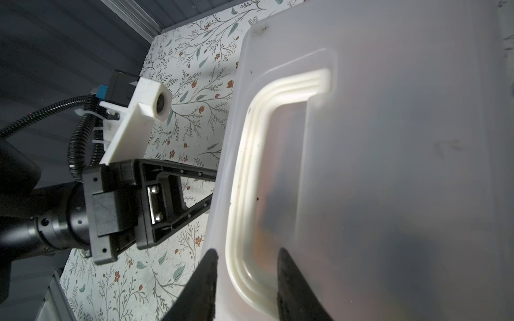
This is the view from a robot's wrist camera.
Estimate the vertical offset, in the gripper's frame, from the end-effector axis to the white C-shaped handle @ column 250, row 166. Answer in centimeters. Up by 2.4 centimeters
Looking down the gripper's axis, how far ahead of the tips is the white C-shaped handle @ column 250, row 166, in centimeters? 4.9 centimeters
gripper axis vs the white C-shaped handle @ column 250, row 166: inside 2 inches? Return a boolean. True
